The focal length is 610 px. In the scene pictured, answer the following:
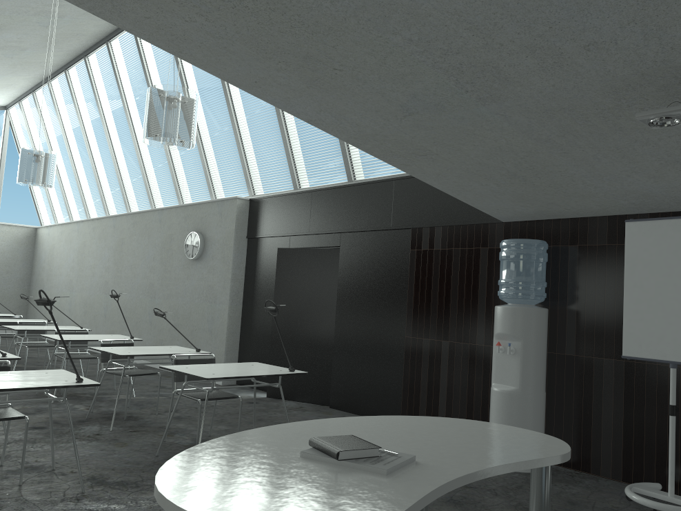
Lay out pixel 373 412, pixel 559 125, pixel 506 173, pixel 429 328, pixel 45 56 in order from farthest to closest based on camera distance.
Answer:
pixel 45 56 → pixel 373 412 → pixel 429 328 → pixel 506 173 → pixel 559 125

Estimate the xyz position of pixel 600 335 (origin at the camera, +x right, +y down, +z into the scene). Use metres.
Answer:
(2.00, 0.62, 4.71)

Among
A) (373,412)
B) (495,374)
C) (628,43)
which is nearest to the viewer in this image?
(628,43)

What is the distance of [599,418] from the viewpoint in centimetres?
467

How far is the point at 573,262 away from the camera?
16.1 ft

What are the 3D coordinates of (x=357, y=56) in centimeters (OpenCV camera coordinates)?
(8, -97, 300)

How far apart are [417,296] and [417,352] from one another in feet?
1.78

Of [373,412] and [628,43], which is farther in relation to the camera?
[373,412]

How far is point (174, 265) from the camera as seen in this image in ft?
30.8

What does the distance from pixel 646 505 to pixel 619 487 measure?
2.03 feet

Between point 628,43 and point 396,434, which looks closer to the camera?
point 396,434

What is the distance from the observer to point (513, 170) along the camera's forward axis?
4143 millimetres

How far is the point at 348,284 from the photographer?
684cm

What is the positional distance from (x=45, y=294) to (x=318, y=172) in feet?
14.1

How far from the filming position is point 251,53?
3145 millimetres

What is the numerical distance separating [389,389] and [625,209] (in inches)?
115

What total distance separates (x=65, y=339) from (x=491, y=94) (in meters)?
5.16

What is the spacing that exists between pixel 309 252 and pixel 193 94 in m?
3.29

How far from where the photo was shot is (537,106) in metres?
3.18

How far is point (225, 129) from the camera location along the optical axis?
8.44m

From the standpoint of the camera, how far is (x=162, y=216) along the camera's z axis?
9875mm

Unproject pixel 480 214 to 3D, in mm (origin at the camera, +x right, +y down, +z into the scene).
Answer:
(1290, -374, 5619)

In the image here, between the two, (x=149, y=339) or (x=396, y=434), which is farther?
(x=149, y=339)
